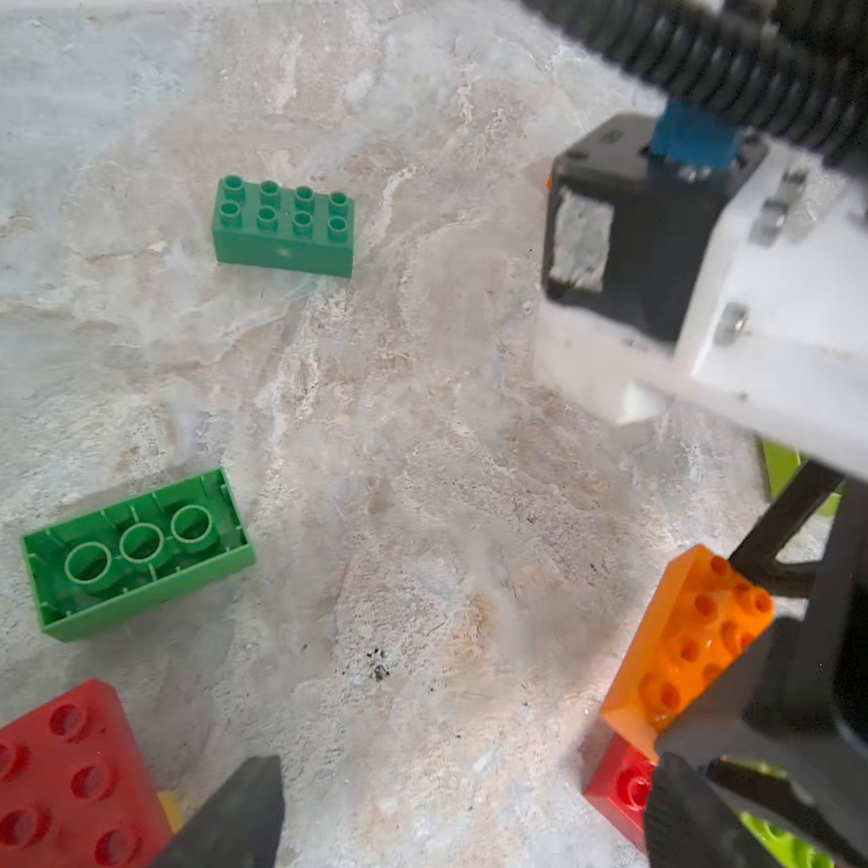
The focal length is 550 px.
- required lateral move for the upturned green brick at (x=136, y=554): left
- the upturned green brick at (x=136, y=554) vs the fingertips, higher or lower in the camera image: higher
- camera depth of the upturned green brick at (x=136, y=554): 0.187 m
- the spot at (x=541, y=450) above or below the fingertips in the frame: above
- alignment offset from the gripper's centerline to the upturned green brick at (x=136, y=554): left: 0.111 m and down: 0.024 m
